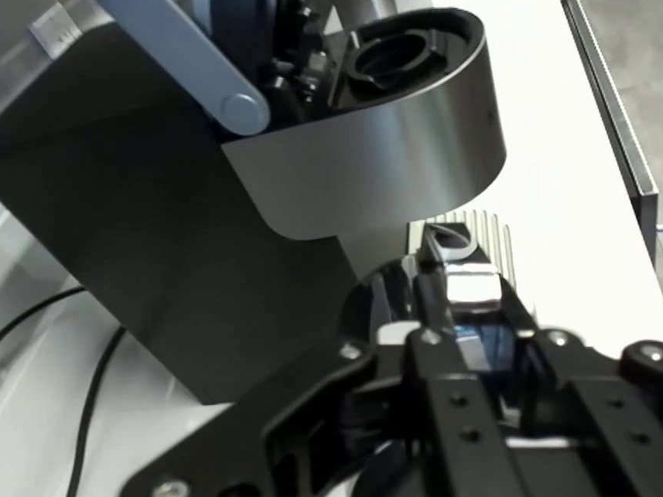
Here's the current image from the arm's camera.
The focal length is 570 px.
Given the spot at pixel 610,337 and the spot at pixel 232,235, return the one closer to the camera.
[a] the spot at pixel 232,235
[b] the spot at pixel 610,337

a

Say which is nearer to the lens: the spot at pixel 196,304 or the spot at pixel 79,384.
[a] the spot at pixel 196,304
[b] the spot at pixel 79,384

a

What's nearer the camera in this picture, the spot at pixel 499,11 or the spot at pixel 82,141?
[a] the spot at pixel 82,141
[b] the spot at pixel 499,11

a

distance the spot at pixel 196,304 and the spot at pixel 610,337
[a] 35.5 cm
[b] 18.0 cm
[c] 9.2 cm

a

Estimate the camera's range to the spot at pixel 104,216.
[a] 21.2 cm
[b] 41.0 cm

b

